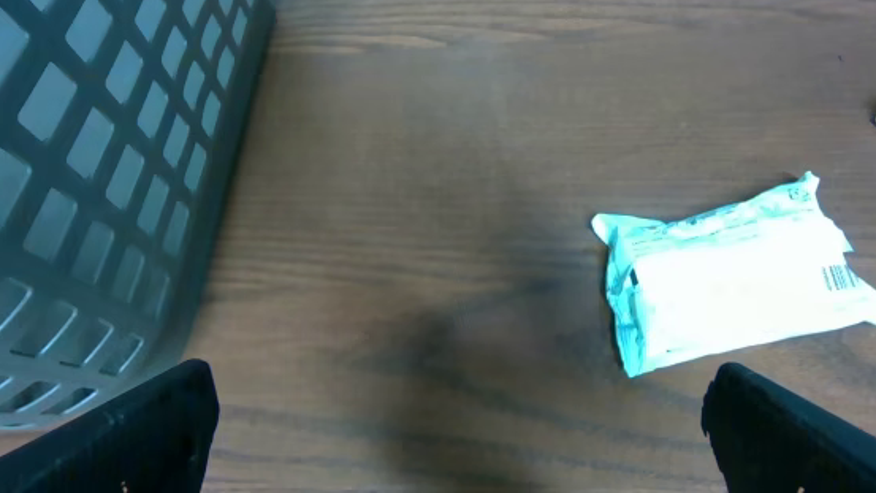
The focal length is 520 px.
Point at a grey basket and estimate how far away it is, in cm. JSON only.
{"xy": [110, 16], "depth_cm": 19.9}
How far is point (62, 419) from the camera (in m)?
0.224
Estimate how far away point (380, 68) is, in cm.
36.1
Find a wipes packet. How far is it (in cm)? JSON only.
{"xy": [732, 278], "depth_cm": 23.8}
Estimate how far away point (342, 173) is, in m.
0.321
